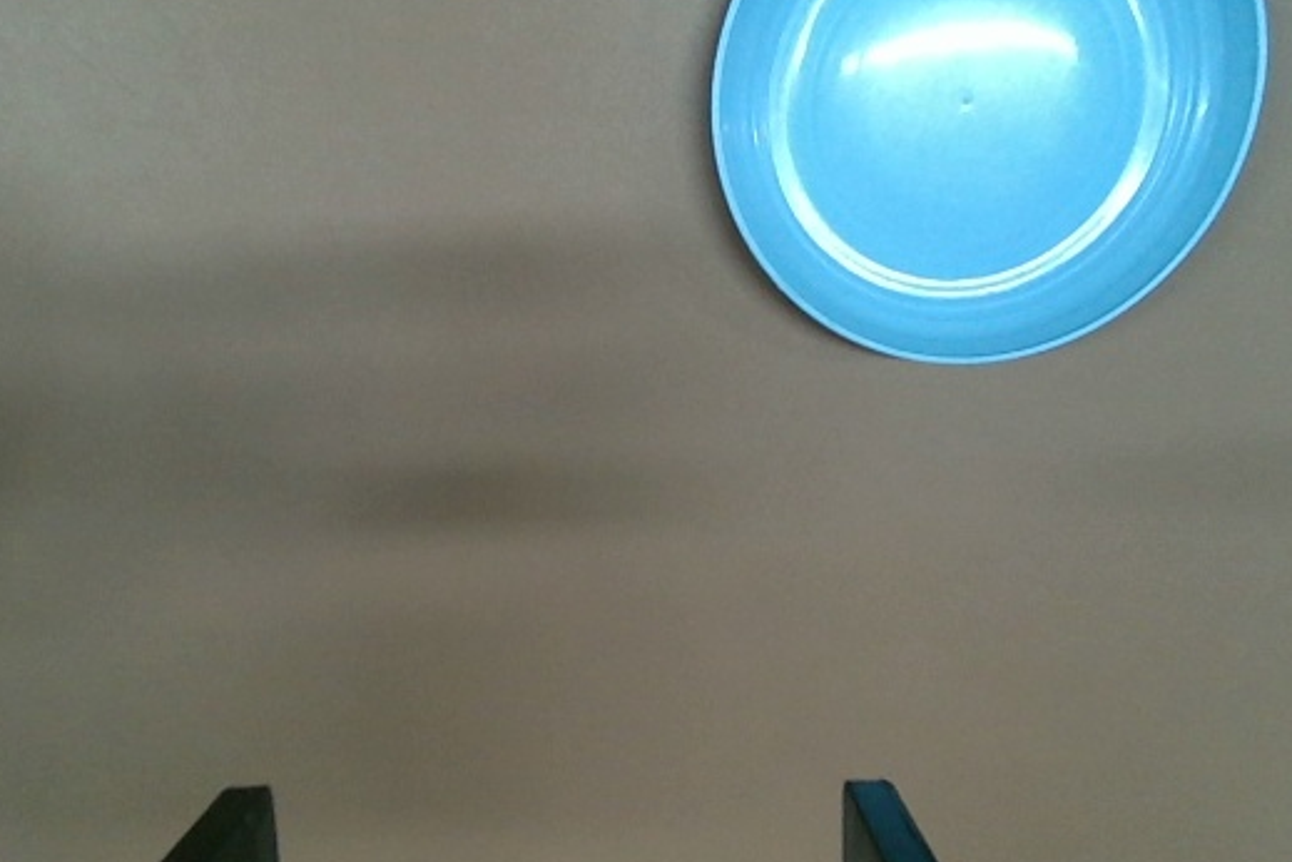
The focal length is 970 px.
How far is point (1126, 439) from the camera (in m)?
0.41
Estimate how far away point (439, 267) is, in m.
0.41
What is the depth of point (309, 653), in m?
0.48
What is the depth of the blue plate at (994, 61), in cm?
34.8
